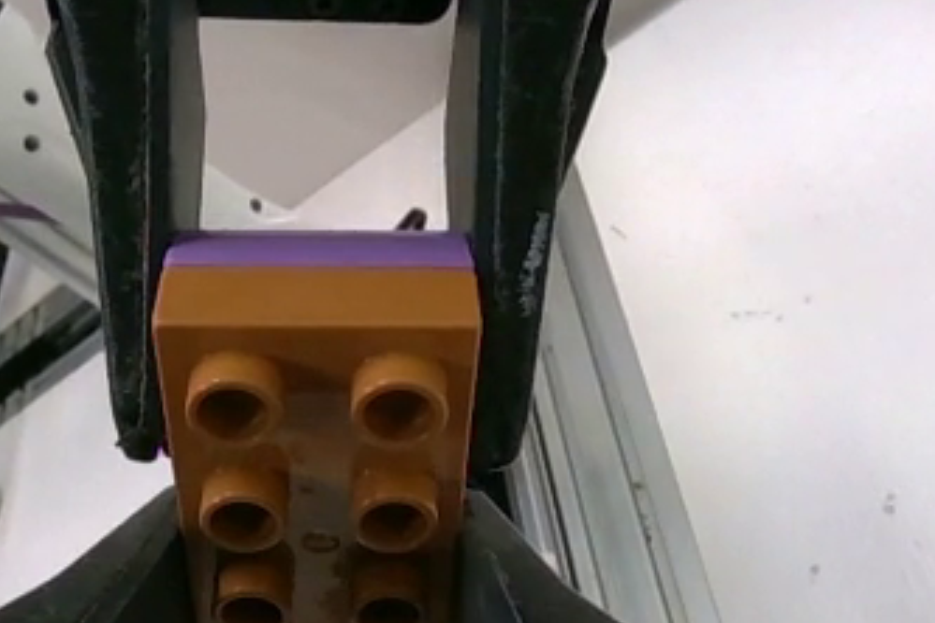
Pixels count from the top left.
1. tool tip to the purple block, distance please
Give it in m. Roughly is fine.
0.05
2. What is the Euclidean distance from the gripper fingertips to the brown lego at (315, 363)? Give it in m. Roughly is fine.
0.05
